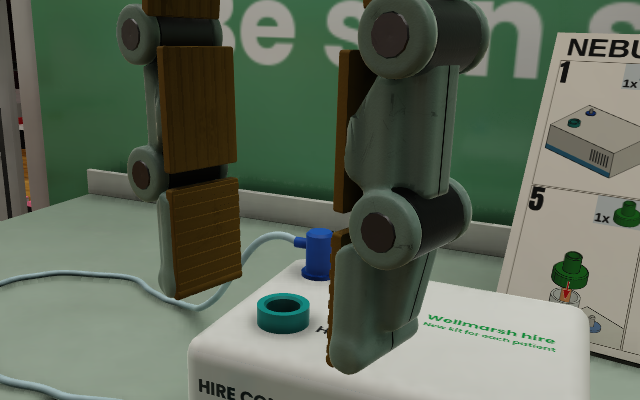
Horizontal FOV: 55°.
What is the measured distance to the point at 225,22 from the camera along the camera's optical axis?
86.4cm

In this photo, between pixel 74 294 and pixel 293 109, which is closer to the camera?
pixel 74 294

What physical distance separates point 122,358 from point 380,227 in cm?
40.0

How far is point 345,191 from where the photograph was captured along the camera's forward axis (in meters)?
0.17

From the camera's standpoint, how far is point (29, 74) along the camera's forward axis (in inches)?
40.77

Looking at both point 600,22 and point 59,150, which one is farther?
point 59,150

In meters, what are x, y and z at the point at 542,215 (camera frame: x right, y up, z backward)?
(0.207, -0.014, -0.571)

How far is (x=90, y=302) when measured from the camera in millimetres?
597

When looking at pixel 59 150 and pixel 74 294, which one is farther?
pixel 59 150

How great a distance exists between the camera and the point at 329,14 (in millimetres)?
803

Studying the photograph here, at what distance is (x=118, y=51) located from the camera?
947 mm

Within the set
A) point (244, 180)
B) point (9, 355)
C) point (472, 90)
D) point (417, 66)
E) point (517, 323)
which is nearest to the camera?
point (417, 66)

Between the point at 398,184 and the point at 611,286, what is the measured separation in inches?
17.22

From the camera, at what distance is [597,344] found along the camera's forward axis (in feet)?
1.70

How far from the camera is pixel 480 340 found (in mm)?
359

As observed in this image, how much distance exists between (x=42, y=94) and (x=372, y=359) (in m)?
1.00

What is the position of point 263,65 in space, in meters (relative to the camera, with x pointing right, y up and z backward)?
(-0.079, 0.188, -0.857)

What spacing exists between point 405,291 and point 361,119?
0.05m

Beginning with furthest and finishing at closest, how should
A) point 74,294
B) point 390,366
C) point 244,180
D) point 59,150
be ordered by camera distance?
point 59,150 > point 244,180 > point 74,294 > point 390,366

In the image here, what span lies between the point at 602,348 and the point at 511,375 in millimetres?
239

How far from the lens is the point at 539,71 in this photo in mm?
721

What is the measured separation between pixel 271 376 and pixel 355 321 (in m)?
0.17

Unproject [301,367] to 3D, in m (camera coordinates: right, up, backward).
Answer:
(-0.010, -0.090, -0.330)
